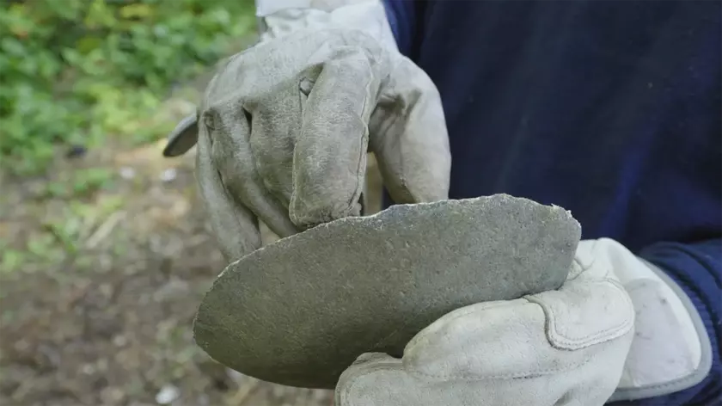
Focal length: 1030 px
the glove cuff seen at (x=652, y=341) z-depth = 75.7 cm.
